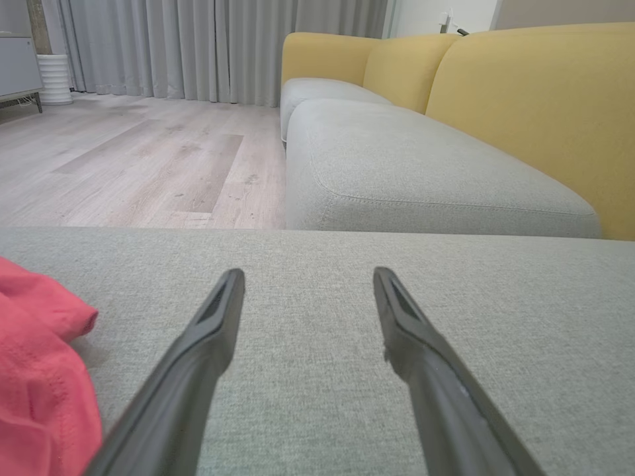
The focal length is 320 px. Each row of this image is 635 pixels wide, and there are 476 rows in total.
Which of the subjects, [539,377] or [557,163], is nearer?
[539,377]

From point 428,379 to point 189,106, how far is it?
330.2cm

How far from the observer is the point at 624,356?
0.190 metres

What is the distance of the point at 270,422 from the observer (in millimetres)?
136

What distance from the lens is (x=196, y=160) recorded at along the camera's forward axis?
1.617 meters

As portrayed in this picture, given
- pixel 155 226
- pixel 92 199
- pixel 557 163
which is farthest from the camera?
pixel 92 199

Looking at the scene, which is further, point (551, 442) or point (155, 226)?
point (155, 226)

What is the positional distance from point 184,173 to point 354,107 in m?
0.790

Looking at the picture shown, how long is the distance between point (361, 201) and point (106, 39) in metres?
3.583

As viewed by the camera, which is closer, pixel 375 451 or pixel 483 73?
pixel 375 451

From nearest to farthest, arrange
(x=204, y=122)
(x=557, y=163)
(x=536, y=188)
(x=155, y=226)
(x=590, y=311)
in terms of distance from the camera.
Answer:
(x=590, y=311) → (x=536, y=188) → (x=557, y=163) → (x=155, y=226) → (x=204, y=122)

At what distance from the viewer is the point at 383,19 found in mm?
3139

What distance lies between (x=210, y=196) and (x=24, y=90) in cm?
182.2

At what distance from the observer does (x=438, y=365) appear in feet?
0.221

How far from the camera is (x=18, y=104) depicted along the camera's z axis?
2.340 metres

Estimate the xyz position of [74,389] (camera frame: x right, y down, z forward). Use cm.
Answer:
(-10.1, 6.3, 12.6)

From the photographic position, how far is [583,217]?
583 millimetres

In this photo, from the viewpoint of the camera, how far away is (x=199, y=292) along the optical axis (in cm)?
21.1

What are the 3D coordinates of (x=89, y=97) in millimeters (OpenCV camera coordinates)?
(-2087, -1293, 2895)

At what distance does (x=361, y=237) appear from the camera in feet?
1.033

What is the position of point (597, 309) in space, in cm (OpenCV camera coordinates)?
(20.4, 5.2, 23.2)

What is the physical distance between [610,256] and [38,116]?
9.745 feet

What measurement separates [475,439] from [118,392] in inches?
5.92
